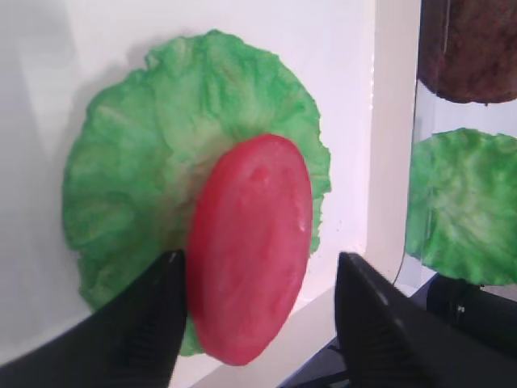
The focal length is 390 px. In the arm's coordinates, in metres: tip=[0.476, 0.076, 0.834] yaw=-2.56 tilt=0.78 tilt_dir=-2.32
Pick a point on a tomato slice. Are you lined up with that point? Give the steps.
Tomato slice: pixel (252, 243)
Spot straight below the gripper: (245, 260)
Gap right in the picture ≈ 0.004 m
Gap up in the picture ≈ 0.004 m
Picture right, in the arm's axes = (cos(yaw), sin(yaw)) = (cos(-2.56), sin(-2.56)) = (-0.836, -0.549)
Picture up, in the arm's axes = (-sin(yaw), cos(yaw)) = (0.549, -0.836)
Move = gap right × picture right + gap up × picture up = 0.004 × (-0.836, -0.549) + 0.004 × (0.549, -0.836) = (-0.001, -0.006) m
Goal = tip + move = (0.476, 0.076) + (-0.001, -0.006) = (0.475, 0.070) m
Length of the move = √((-0.001)² + (-0.006)²) = 0.006 m
Lined up (within 0.02 m)? 0.006 < 0.02, so yes
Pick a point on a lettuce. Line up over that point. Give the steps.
Lettuce: pixel (162, 154)
Spot straight below the gripper: (245, 260)
Gap right in the picture ≈ -0.013 m
Gap up in the picture ≈ 0.033 m
Picture right, in the arm's axes = (cos(yaw), sin(yaw)) = (cos(-2.56), sin(-2.56)) = (-0.836, -0.549)
Picture up, in the arm's axes = (-sin(yaw), cos(yaw)) = (0.549, -0.836)
Move = gap right × picture right + gap up × picture up = -0.013 × (-0.836, -0.549) + 0.033 × (0.549, -0.836) = (0.029, -0.020) m
Goal = tip + move = (0.476, 0.076) + (0.029, -0.020) = (0.505, 0.056) m
Length of the move = √(0.029² + (-0.020)²) = 0.035 m
Already lined up (within 0.02 m)? 0.035 ≥ 0.02, so no
